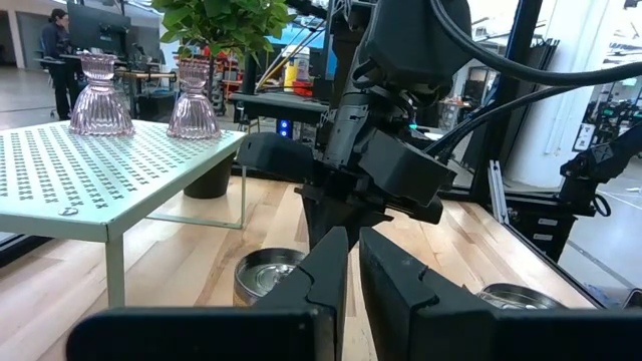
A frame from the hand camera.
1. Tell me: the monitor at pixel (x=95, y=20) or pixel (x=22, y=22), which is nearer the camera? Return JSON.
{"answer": "monitor at pixel (x=95, y=20)"}
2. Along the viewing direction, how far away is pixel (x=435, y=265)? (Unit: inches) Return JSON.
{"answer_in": 16.0}
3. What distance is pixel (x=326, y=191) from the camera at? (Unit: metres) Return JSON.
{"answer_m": 0.253}
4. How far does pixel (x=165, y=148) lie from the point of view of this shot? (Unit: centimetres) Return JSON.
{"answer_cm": 33.9}
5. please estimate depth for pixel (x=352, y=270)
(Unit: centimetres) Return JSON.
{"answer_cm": 38.3}
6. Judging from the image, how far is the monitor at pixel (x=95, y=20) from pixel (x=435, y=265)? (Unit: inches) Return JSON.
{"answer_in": 130.6}
